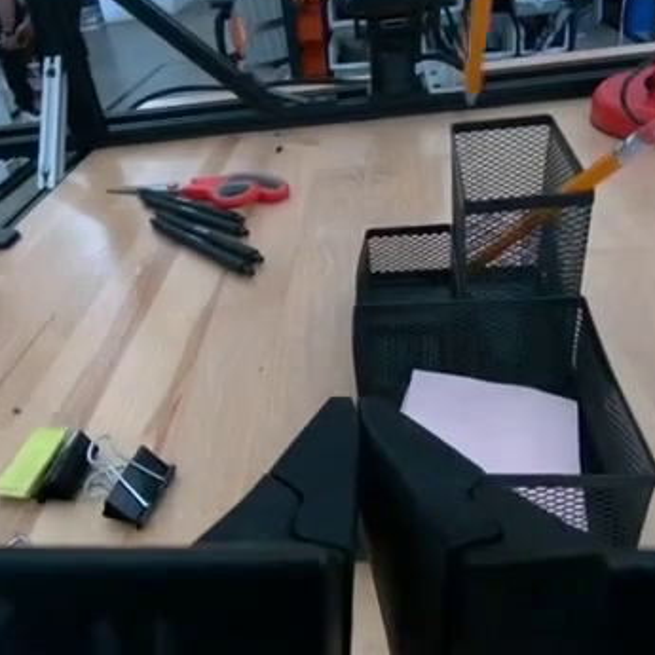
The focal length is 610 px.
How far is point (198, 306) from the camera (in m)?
0.416
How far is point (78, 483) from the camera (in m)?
0.297
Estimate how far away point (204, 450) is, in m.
0.307
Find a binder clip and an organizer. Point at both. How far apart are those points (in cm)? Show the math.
Binder clip: at (143, 475), depth ≈ 28.5 cm
Organizer: at (519, 221), depth ≈ 25.6 cm
Offset in the image plane ≈ 20.1 cm
Depth offset = 28.5 − 25.6 = 2.9 cm
Distance = √(offset in the image plane² + depth offset²) = √(20.1² + 2.9²) = 20.3 cm
